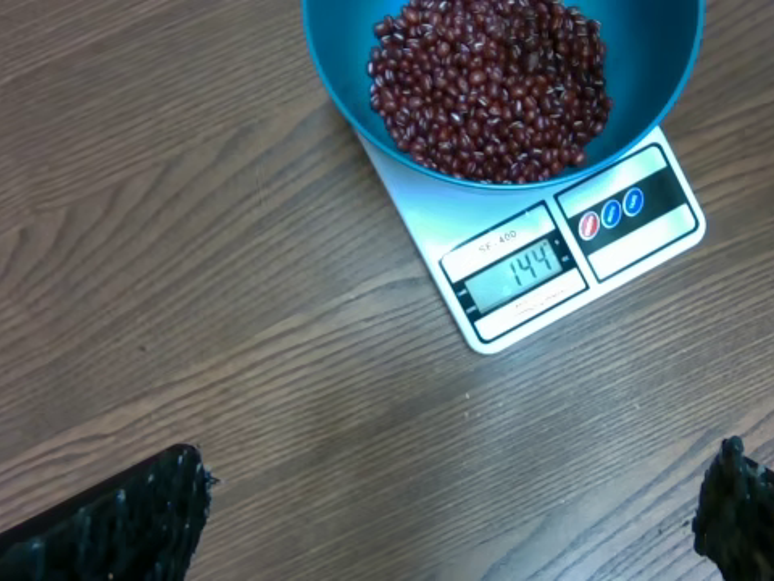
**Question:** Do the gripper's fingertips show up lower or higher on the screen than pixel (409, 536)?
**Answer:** In the shot, the gripper's fingertips appear higher than pixel (409, 536).

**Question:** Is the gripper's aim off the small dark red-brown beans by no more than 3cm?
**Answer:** no

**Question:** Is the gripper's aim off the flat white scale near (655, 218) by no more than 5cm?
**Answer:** no

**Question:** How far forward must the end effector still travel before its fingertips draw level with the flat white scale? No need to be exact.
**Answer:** 21cm more.

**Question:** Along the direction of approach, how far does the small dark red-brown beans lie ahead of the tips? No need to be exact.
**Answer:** Roughly 20cm.

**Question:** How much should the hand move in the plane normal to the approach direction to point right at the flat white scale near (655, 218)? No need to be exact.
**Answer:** It's 11cm to the right and 2cm down.

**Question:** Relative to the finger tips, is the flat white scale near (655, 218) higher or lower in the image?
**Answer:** The flat white scale near (655, 218) is higher in the image.

